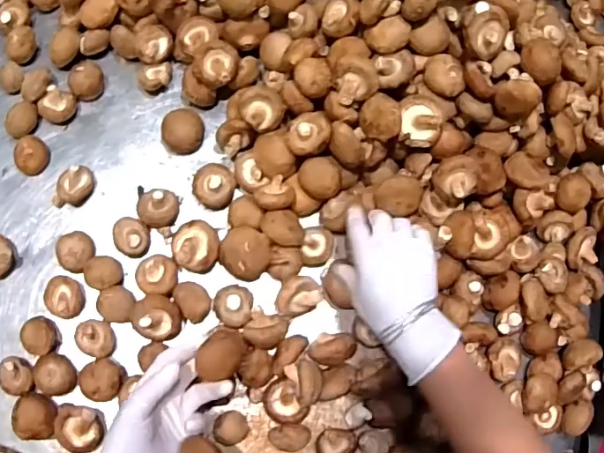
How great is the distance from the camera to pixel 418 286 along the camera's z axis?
468 mm

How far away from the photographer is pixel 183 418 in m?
0.456

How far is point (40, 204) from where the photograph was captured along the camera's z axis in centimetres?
55.8

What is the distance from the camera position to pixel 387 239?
494mm

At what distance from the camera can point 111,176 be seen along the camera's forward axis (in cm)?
58.0

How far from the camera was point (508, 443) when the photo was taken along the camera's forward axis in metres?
0.372

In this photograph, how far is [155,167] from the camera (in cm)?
58.9

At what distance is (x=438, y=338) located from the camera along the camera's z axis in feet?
1.445

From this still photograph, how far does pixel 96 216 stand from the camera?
567 millimetres
